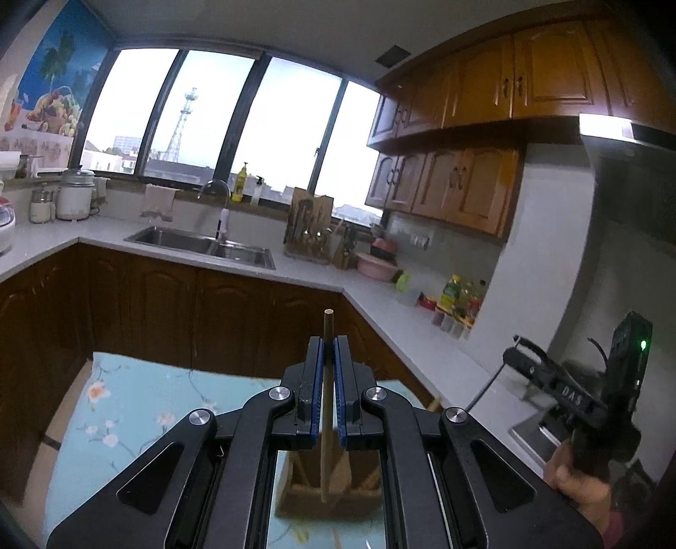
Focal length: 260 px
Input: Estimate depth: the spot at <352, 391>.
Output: 3.1 inches
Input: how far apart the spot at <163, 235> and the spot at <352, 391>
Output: 65.2 inches
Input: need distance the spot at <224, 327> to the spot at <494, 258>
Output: 53.1 inches
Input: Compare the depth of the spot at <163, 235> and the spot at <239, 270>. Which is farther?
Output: The spot at <163, 235>
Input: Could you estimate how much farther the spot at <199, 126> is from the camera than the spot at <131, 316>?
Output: 16.2 inches
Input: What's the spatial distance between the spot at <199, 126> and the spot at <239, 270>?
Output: 46.5 inches
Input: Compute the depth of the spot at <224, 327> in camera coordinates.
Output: 46.9 inches
